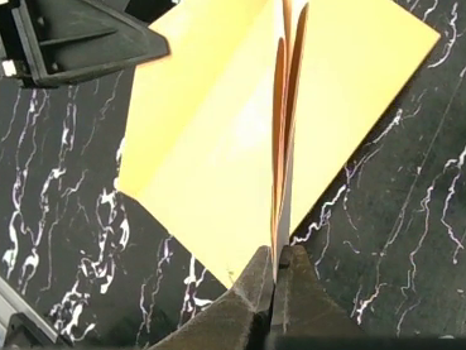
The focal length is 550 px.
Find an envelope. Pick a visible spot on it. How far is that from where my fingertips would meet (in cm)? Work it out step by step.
Where the fingertips would meet: pixel (278, 257), depth ~ 14.9 cm
Envelope: pixel (197, 149), depth ~ 43.4 cm
Ahead = object depth - fingertip depth = 43.4 - 14.9 = 28.5 cm
Right of the fingertips ~ -7.9 cm
Down from the fingertips ~ -5.2 cm
Total distance = sqrt(ahead**2 + right**2 + down**2) = sqrt(28.5**2 + (-7.9)**2 + (-5.2)**2) = 30.0 cm
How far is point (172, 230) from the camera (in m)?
0.451
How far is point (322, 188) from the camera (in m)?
0.372
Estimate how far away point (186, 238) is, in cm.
44.3
